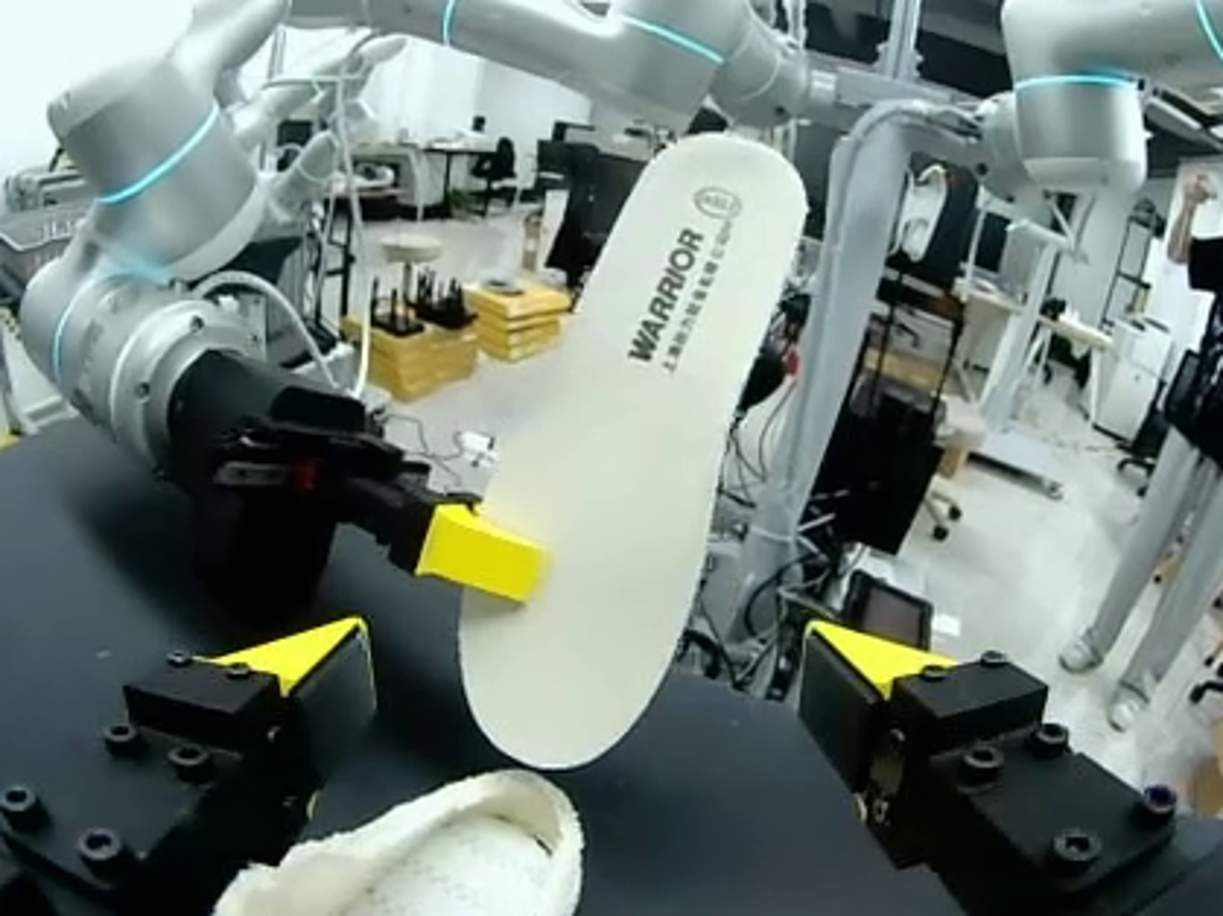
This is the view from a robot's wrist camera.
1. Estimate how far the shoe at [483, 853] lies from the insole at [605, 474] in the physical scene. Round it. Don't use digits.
Eighteen centimetres
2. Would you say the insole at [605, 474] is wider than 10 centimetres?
No
